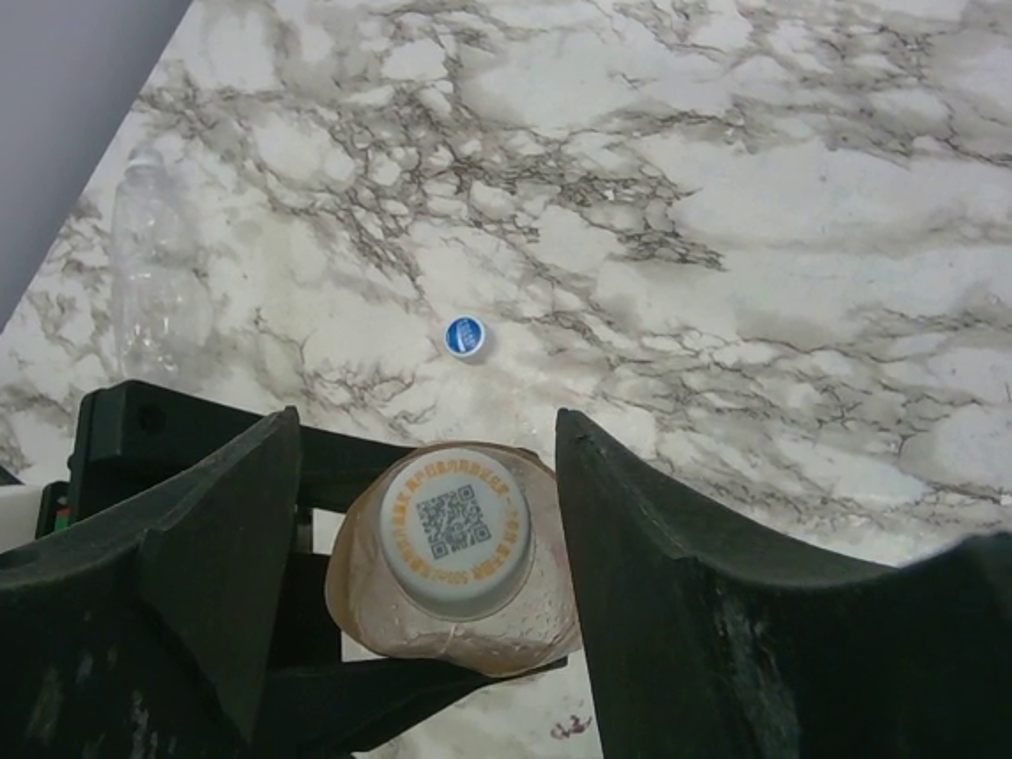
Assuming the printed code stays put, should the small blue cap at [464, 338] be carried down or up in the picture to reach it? down
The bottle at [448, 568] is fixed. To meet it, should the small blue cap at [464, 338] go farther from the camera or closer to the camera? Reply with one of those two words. closer
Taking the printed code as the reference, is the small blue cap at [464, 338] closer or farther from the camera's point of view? farther
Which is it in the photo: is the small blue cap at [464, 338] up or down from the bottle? up
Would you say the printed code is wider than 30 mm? no
